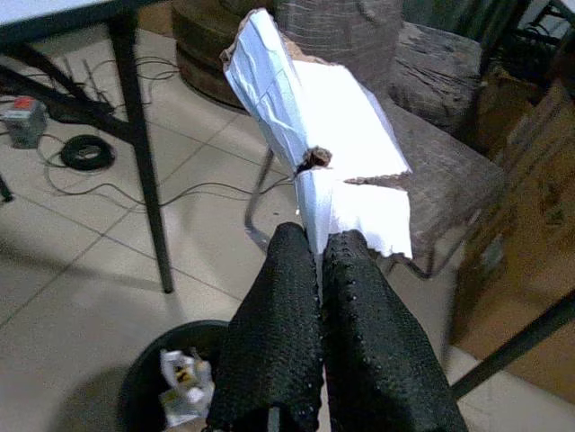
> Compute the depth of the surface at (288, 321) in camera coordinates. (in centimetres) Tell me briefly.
From where the picture was taken, the surface at (288, 321) is about 6.1 cm away.
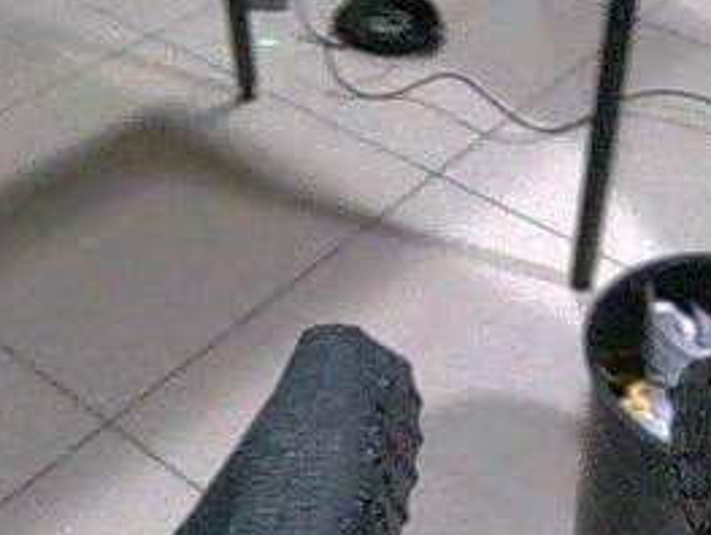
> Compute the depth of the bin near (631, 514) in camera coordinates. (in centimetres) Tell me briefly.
From where the picture was taken, the bin near (631, 514) is about 85.7 cm away.
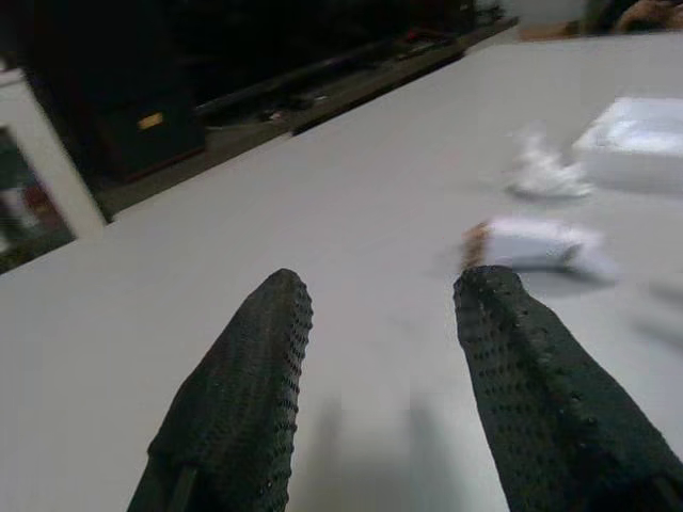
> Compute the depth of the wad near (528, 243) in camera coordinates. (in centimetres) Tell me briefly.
From where the picture was taken, the wad near (528, 243) is about 28.2 cm away.
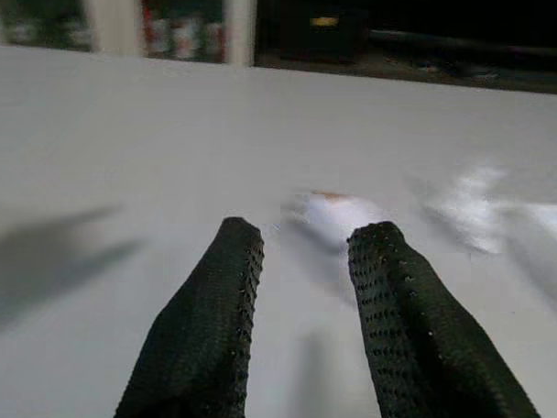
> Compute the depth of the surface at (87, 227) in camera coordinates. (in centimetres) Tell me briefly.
From where the picture was taken, the surface at (87, 227) is about 26.4 cm away.
